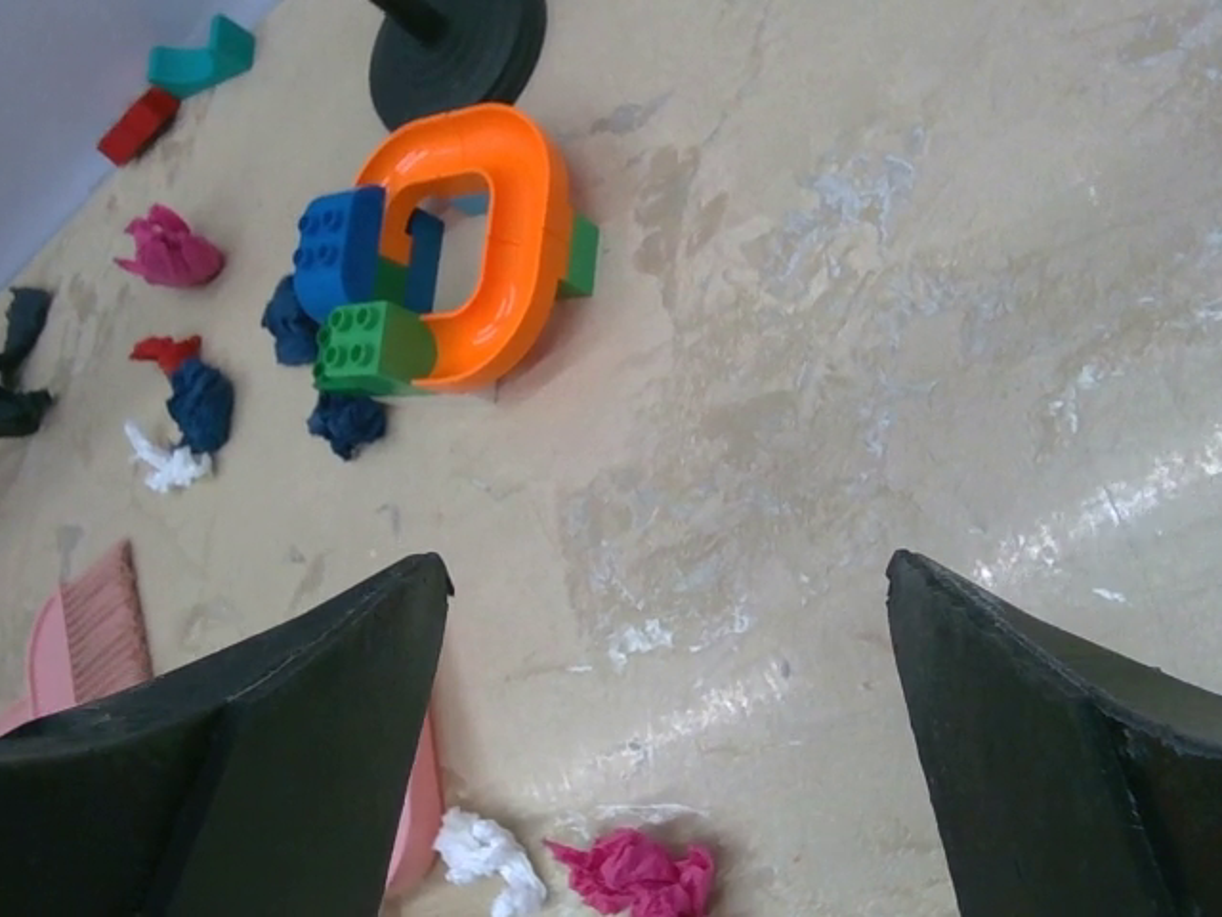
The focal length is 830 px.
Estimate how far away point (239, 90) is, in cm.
53.2
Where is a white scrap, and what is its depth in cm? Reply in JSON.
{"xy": [476, 845], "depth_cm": 33.9}
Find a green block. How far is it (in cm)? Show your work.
Location: (375, 342)
Edges: (319, 348), (436, 348)
Span in the image = 436 - 319 = 117 px
True span ~ 4.9 cm
Depth = focal length * true span / span in the image = 830 * 4.9 / 117 = 34.8 cm
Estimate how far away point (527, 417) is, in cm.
37.4
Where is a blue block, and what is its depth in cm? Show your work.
Location: (340, 224)
Edges: (328, 313), (342, 194)
Span in the image = sqrt((342 - 328)**2 + (313 - 194)**2) = 120 px
True span ~ 5.5 cm
Depth = focal length * true span / span in the image = 830 * 5.5 / 120 = 38.0 cm
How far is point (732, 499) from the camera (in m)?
0.320
